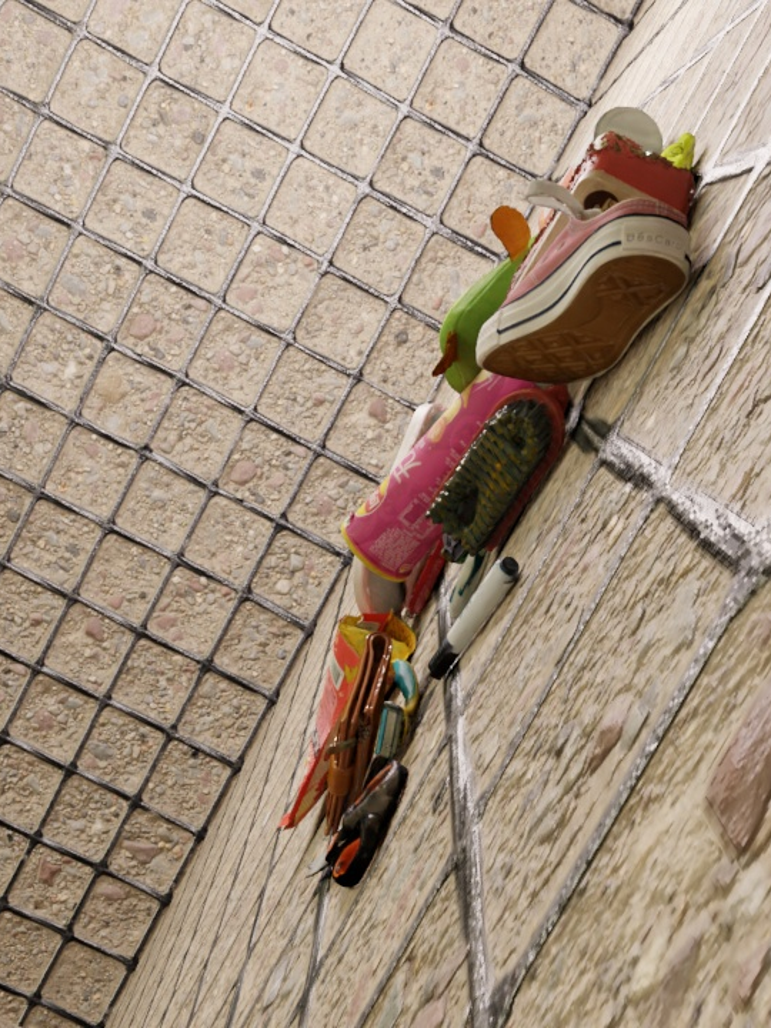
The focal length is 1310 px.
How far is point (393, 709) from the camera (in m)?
1.00
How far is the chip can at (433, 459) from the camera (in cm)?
107.2
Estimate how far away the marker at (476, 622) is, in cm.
90.5
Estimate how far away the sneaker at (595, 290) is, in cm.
89.4
